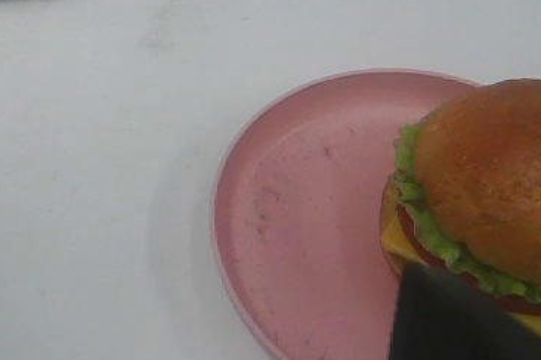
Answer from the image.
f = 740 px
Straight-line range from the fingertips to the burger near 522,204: 24.0 centimetres.
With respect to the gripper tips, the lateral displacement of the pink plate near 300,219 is 7.0 centimetres right.
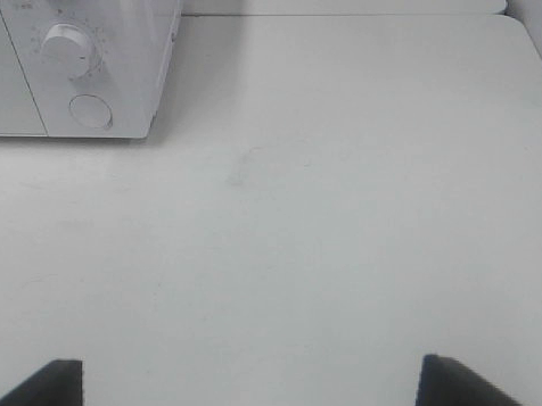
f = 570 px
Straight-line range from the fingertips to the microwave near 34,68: 43.3 centimetres.
